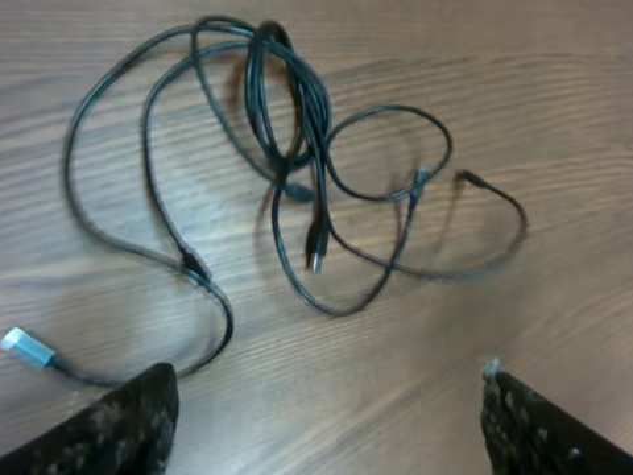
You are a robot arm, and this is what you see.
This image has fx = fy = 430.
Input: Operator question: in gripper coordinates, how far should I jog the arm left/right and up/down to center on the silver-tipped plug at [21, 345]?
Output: Shift 18.9 centimeters to the left and 9.7 centimeters down.
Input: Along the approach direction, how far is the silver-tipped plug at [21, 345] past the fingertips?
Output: Approx. 12.9 centimeters.
